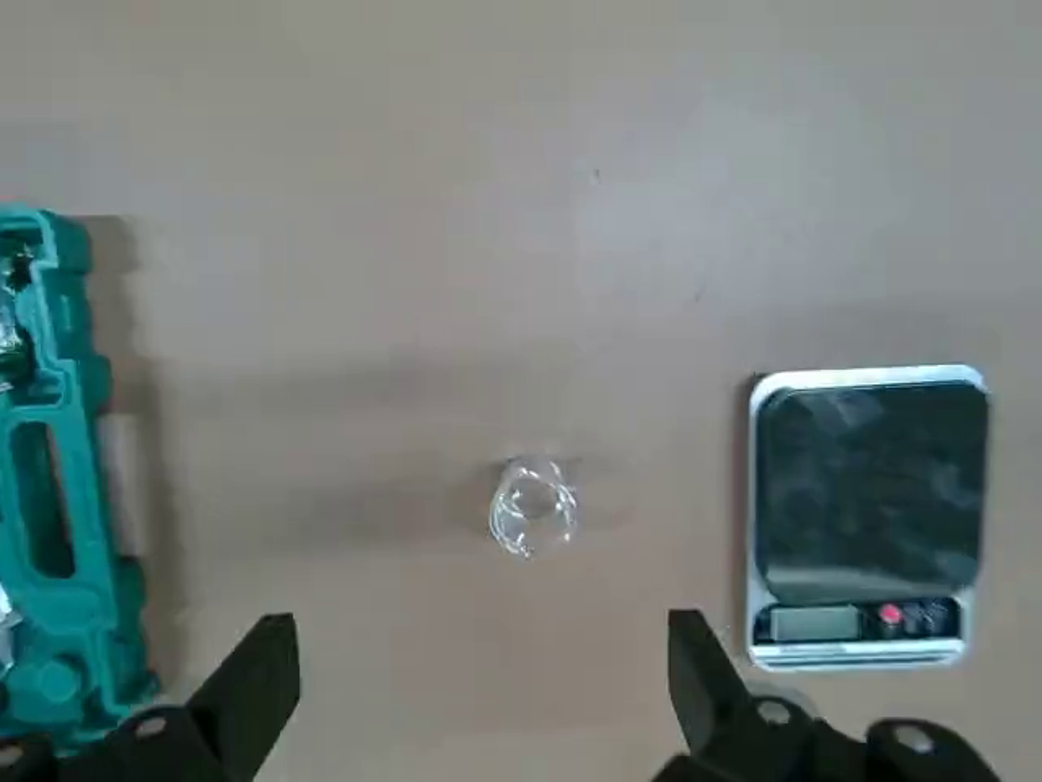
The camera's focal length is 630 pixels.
Q1. For my lab report, what is the width of the scale at <866, 514>? (in mm) A rough figure will do. Format: JSON
A1. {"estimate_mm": 145}

Q2. Quick check: width of the cup at <533, 507>? (in mm) A rough figure will do. Format: JSON
A2. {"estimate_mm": 57}

